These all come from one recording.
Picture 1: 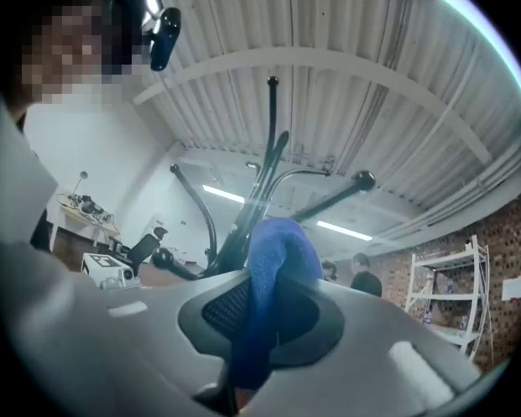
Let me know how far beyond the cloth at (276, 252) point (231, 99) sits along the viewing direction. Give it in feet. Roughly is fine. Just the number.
4
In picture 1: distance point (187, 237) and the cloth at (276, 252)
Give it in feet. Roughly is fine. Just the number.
16
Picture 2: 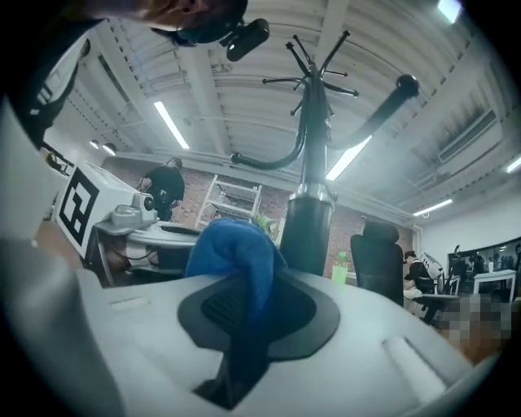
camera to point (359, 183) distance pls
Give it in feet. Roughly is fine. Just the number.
9
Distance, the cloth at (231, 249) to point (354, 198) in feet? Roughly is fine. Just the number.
12
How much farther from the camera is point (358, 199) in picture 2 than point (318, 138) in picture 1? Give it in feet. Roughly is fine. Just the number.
4
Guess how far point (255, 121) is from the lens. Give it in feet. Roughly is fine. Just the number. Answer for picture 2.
6
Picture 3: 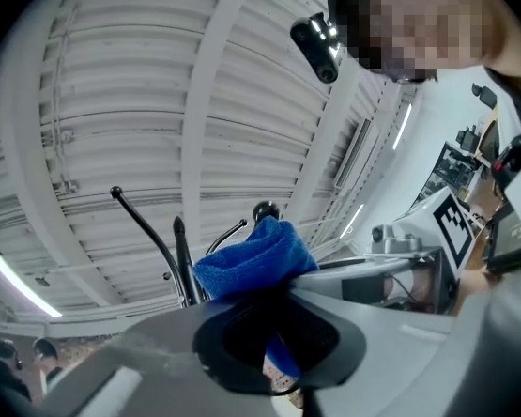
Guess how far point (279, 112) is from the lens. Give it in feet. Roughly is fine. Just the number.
5
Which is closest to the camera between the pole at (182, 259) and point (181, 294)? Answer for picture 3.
point (181, 294)
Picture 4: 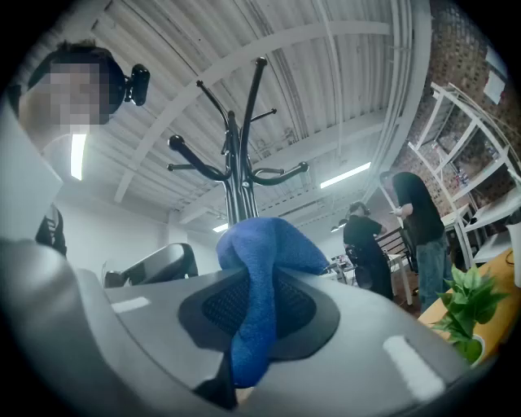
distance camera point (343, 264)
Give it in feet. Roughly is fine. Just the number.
7
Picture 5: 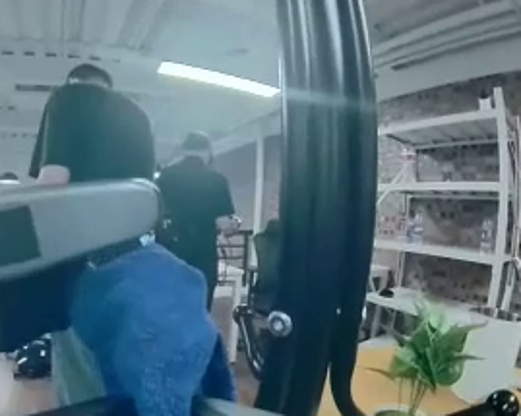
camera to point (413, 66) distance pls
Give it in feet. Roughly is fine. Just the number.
9
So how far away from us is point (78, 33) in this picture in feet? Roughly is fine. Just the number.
8
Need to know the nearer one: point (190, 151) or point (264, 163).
point (190, 151)
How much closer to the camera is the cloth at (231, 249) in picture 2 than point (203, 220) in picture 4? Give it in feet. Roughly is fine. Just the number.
11
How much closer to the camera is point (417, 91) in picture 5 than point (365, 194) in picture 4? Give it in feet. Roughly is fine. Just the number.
3
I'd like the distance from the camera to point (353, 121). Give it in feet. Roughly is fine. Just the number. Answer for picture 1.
3
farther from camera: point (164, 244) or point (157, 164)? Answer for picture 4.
point (164, 244)
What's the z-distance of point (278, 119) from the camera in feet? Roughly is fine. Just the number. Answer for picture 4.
5
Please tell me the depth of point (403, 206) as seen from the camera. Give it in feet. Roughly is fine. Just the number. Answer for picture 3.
10
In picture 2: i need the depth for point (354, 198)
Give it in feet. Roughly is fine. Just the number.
9
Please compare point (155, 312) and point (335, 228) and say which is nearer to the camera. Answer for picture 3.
point (155, 312)
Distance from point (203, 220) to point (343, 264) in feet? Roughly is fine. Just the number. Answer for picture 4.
12
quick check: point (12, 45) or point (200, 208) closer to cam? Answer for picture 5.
point (200, 208)
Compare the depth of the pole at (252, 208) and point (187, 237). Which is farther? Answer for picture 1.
point (187, 237)
